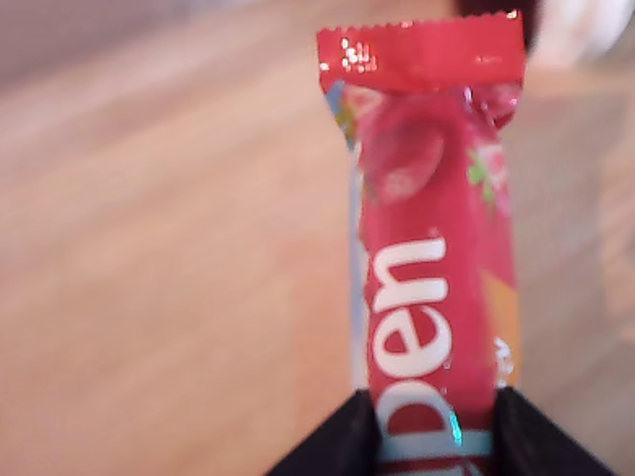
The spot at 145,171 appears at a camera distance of 264 millimetres.
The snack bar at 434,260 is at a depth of 124 millimetres.
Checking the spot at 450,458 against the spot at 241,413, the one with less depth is the spot at 450,458.
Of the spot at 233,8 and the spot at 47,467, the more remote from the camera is the spot at 233,8.
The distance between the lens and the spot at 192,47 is 308 millimetres.
